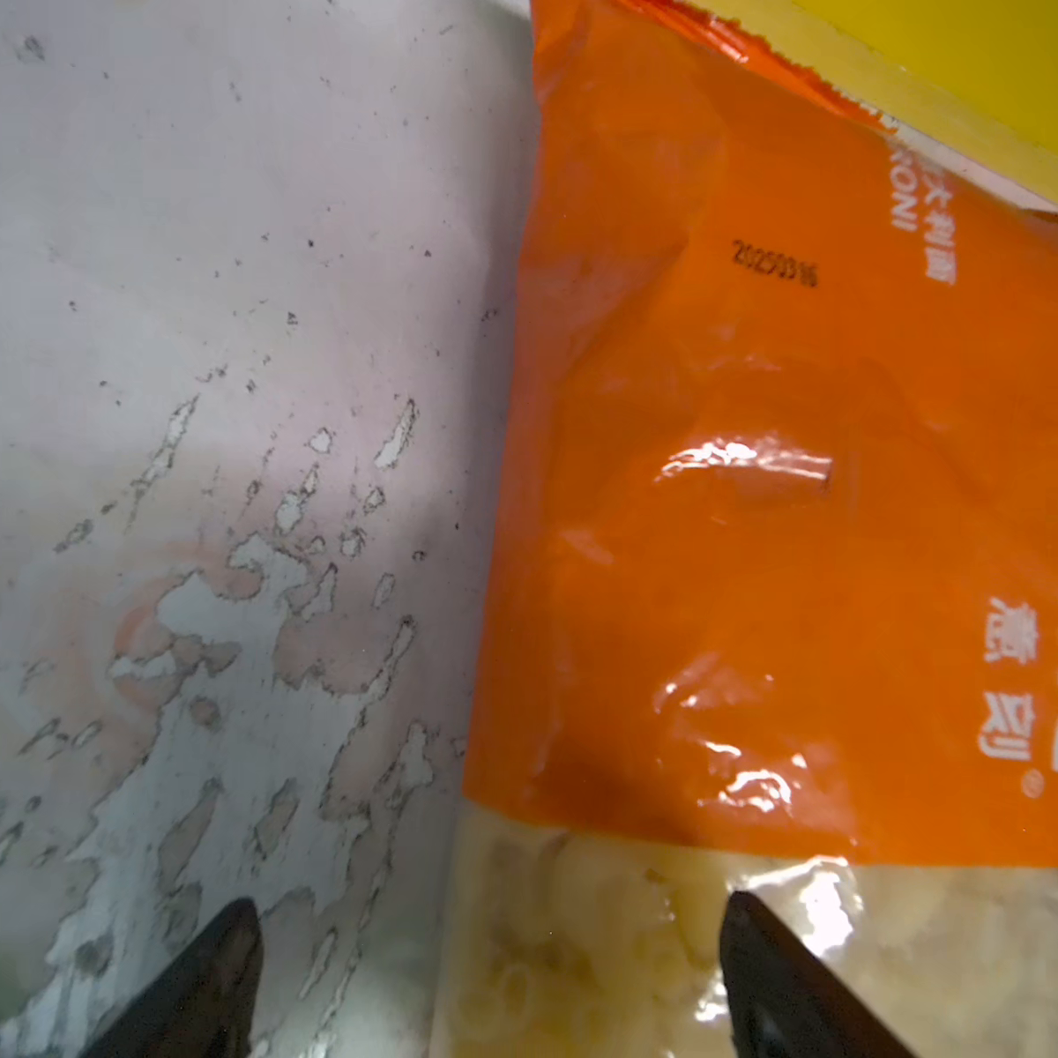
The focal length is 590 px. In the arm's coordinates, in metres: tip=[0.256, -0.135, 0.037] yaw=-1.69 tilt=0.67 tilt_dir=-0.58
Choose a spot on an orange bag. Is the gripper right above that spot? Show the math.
Orange bag: pixel (836, 685)
Going straight down, the gripper lands at: (433, 861)
Error right in the image ≈ 0.062 m
Error up in the image ≈ 0.035 m
Image right, in the arm's axes = (cos(yaw), sin(yaw)) = (cos(-1.69), sin(-1.69)) = (-0.119, -0.993)
Image up, in the arm's axes = (-sin(yaw), cos(yaw)) = (0.993, -0.119)
Move = error right * image right + error up * image up = 0.062 * (-0.119, -0.993) + 0.035 * (0.993, -0.119) = (0.027, -0.066) m
Goal = tip + move = (0.256, -0.135) + (0.027, -0.066) = (0.283, -0.201) m
Distance to move = sqrt(0.027^2 + (-0.066)^2) = 0.071 m
Lined up (within 0.02 m)? 0.071 >= 0.02, so no
